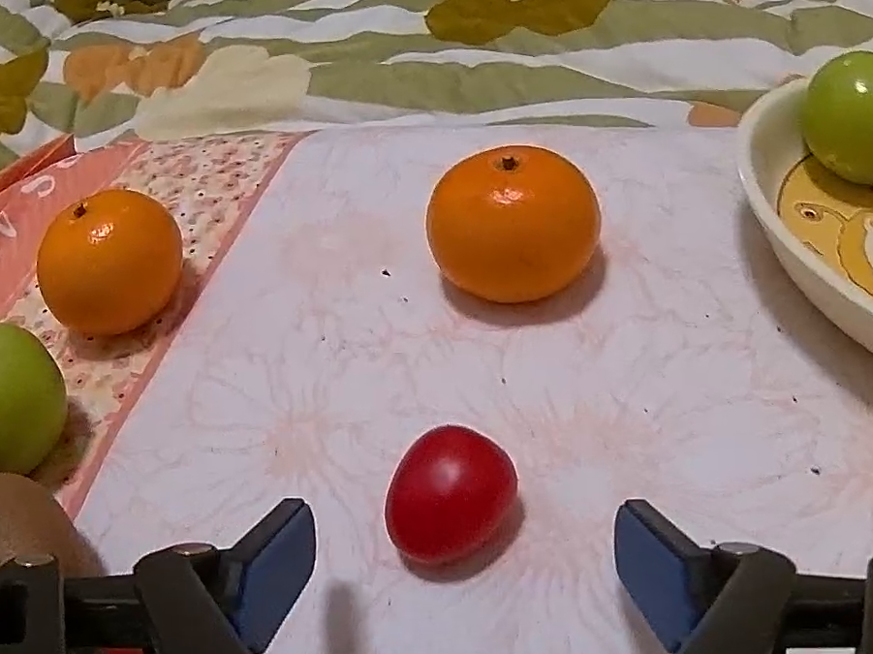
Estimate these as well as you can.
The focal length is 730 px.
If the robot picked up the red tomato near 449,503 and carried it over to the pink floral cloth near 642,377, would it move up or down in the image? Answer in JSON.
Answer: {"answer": "up"}
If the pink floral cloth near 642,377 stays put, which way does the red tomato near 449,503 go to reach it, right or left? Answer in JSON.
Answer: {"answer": "right"}
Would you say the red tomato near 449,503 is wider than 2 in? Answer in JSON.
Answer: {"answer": false}
